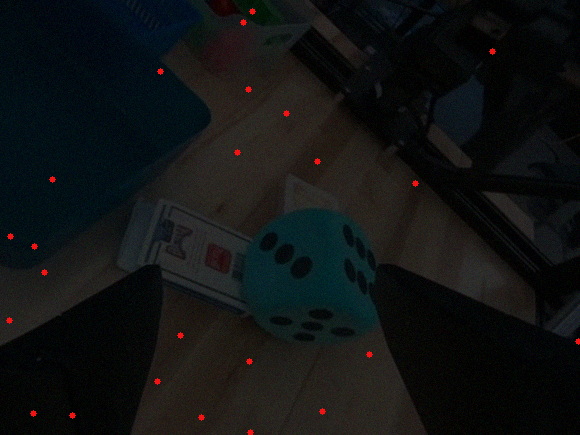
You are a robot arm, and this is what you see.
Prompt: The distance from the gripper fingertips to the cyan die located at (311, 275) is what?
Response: 6.6 inches from the fingertips.

